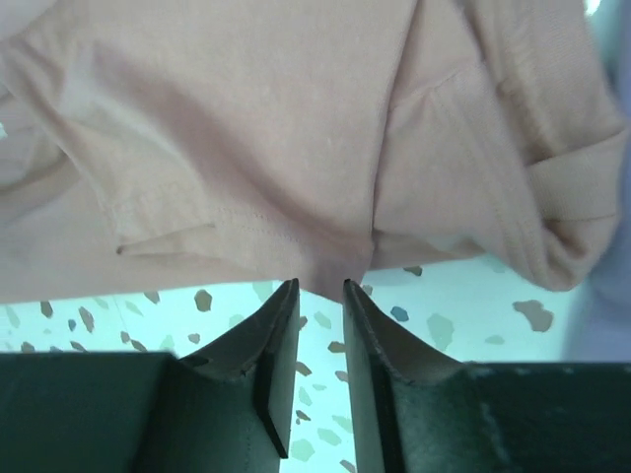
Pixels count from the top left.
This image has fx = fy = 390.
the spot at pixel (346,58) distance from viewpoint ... 6 inches
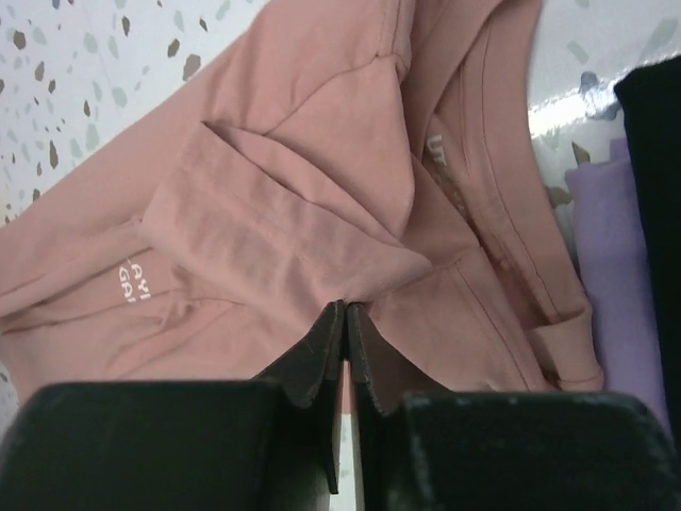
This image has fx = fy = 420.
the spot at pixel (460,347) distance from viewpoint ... 7 inches
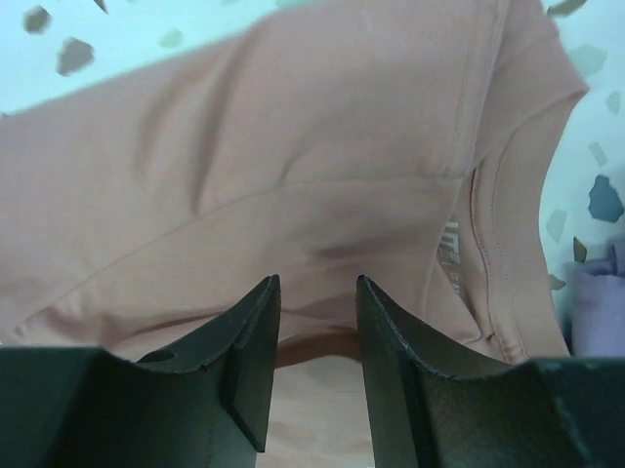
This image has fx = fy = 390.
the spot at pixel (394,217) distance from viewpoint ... 6 inches
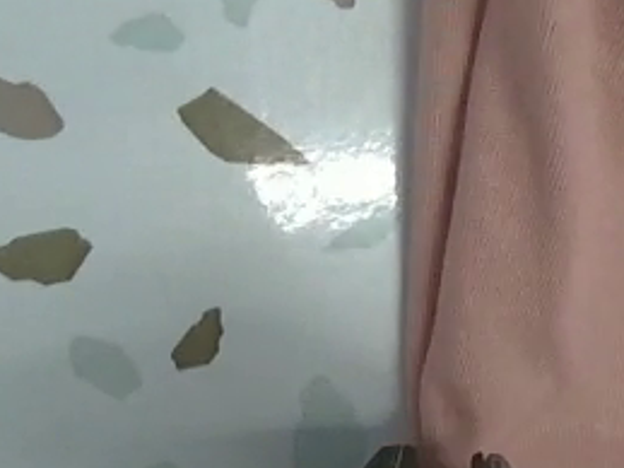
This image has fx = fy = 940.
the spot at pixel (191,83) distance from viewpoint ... 5 inches
